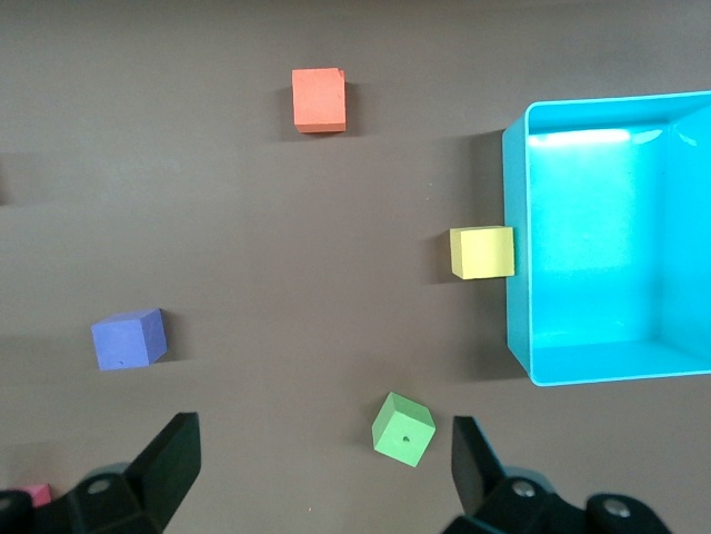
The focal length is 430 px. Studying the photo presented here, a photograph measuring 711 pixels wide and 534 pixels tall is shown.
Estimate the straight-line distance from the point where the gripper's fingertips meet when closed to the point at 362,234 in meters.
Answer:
0.425

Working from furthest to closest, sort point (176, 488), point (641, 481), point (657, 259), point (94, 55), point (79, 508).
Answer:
point (641, 481) > point (657, 259) > point (94, 55) > point (176, 488) > point (79, 508)

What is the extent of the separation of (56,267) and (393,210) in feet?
1.508

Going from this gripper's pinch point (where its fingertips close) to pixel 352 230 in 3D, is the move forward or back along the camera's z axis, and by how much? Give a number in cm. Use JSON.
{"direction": "forward", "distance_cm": 41.0}

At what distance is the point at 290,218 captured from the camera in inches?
22.46

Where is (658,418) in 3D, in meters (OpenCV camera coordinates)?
(0.437, 0.218, 0.620)

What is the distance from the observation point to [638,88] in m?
0.558

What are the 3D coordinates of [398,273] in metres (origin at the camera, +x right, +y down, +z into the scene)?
(0.054, 0.006, 0.583)

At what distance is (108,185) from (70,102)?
4.38 inches

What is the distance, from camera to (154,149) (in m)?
0.555

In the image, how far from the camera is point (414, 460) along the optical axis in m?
0.560

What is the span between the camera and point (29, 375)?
0.591 m

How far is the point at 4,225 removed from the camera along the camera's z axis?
0.564 metres

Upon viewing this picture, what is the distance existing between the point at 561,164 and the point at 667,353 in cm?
28.0

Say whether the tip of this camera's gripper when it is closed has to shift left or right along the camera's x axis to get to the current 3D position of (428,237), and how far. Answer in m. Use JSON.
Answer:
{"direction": "right", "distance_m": 0.105}

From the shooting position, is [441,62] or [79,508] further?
[441,62]

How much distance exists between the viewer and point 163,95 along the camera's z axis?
0.546 metres

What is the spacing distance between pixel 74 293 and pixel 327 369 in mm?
358

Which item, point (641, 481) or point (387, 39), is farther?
point (641, 481)

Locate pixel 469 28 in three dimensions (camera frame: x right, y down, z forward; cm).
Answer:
(14.1, -30.6, 54.3)

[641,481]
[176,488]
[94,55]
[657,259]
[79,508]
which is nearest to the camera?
[79,508]

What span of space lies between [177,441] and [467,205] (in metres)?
0.505

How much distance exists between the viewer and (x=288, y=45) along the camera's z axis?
54.1 cm

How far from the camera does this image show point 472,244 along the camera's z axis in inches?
20.63

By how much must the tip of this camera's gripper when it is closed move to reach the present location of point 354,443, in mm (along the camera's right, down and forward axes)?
(6, 190, 451)

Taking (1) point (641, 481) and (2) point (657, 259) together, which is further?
(1) point (641, 481)

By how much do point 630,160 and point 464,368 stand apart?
1.169 ft
